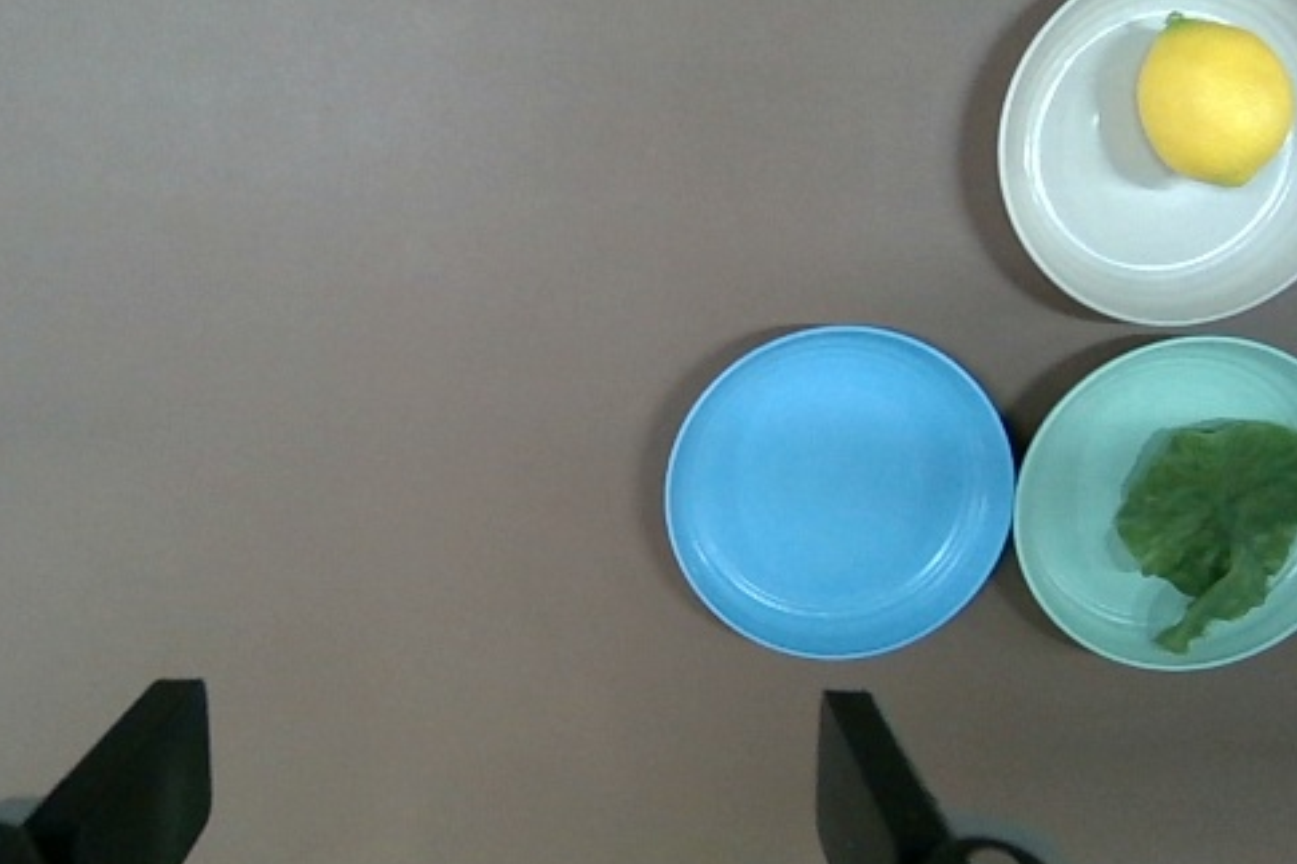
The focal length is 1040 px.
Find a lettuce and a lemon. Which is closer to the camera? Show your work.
Lettuce: pixel (1220, 514), depth ≈ 58.0 cm
Lemon: pixel (1218, 100), depth ≈ 50.3 cm
Comparison: 50.3 < 58.0
Closer to the camera: lemon
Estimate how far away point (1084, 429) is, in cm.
58.9
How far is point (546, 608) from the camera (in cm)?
63.2
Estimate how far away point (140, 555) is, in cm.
63.7
